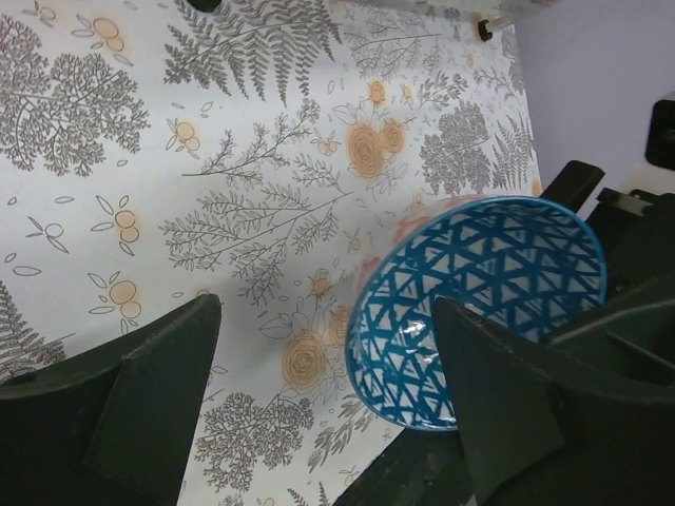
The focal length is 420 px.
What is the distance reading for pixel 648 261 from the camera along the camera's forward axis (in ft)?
0.715

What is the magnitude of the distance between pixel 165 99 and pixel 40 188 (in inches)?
3.11

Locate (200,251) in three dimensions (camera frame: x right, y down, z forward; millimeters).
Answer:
(-73, -3, 235)

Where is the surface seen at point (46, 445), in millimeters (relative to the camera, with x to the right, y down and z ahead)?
(-42, 28, 61)

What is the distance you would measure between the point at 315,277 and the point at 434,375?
115 millimetres

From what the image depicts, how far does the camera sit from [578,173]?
24.8cm

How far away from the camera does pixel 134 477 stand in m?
0.088

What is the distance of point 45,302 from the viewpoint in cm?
18.3

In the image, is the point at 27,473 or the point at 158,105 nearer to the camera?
the point at 27,473

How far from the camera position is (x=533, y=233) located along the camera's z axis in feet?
0.606

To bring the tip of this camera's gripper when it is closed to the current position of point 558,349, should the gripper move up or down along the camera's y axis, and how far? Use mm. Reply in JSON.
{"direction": "down", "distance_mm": 20}

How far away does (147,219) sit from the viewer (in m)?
0.215

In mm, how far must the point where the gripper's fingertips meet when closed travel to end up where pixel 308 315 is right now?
140

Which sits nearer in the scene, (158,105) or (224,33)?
(158,105)

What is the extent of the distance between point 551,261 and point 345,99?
20.4 cm

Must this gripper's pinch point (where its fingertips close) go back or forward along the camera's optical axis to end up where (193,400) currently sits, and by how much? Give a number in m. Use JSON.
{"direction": "back", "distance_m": 0.025}

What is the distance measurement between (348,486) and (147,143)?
0.893 feet

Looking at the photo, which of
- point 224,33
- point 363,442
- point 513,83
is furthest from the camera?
point 513,83

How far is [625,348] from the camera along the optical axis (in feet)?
0.602

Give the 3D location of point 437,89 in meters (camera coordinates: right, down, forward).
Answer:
(0.109, -0.169, 0.414)

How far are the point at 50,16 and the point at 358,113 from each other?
0.209 m

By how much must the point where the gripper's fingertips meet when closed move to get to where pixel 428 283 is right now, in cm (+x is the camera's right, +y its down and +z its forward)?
(5.3, -0.4, 6.7)

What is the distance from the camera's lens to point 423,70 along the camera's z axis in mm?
398

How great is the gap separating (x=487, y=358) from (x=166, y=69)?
0.219 meters

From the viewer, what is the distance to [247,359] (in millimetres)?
253

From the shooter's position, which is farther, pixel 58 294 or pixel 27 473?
pixel 58 294

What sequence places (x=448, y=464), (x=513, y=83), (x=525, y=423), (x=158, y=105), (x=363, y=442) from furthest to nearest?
(x=513, y=83), (x=448, y=464), (x=363, y=442), (x=158, y=105), (x=525, y=423)
